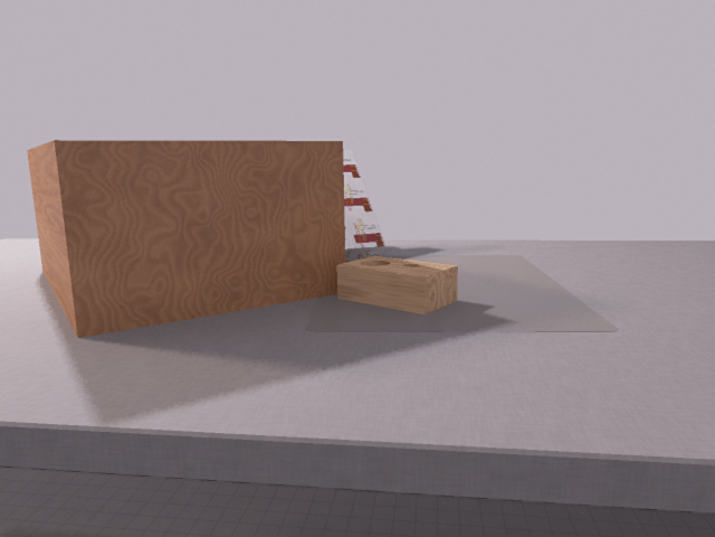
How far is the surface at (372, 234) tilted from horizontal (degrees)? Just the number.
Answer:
47
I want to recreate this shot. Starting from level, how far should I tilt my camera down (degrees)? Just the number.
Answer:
11
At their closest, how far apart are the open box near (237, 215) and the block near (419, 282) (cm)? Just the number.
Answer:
0.9
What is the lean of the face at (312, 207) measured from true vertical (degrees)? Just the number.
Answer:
0
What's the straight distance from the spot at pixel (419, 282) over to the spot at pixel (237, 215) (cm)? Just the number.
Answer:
18.7
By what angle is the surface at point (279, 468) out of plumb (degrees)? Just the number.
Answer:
0
